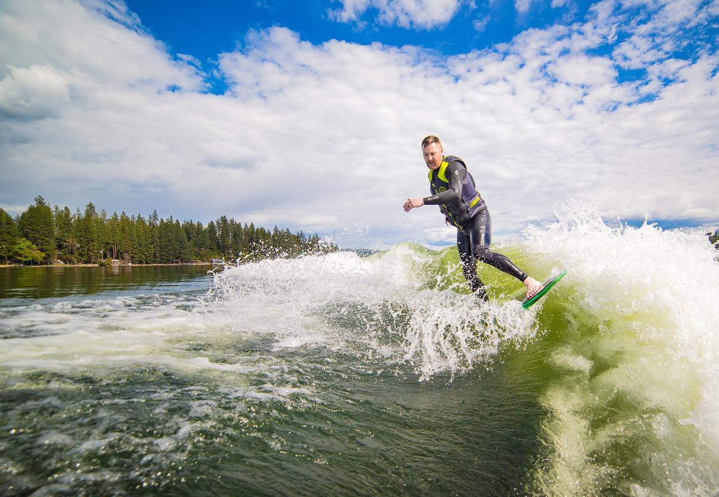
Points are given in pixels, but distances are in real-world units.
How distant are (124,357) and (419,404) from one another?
3584 millimetres

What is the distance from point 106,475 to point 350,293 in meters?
8.68

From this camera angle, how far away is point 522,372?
13.7ft

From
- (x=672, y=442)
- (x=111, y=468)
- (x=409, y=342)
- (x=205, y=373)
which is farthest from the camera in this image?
(x=409, y=342)

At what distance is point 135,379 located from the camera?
3492mm

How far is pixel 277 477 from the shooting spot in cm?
209

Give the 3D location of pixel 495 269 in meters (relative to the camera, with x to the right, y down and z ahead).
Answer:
(3.70, 0.57, 9.40)

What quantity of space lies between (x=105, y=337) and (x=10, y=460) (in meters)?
3.54

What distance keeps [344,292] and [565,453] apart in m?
8.55

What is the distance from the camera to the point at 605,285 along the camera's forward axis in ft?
15.2

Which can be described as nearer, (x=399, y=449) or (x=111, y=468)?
(x=111, y=468)

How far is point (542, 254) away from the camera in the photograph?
25.1 ft

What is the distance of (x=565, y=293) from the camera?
553 cm

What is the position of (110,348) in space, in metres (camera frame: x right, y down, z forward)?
(-3.31, 1.33, 4.59)

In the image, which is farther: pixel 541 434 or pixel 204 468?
pixel 541 434

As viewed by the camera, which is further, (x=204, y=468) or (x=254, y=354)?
(x=254, y=354)

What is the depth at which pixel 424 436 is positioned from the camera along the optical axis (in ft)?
8.87

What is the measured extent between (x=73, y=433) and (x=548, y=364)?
4.77 metres

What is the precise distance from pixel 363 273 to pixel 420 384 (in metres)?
10.9

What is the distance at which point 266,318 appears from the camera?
7.36m

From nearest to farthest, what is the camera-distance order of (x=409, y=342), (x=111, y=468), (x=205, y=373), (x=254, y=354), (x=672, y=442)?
(x=111, y=468), (x=672, y=442), (x=205, y=373), (x=254, y=354), (x=409, y=342)

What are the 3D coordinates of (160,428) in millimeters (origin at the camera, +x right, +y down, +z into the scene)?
(-1444, 1305, 2502)

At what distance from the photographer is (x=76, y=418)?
259 centimetres
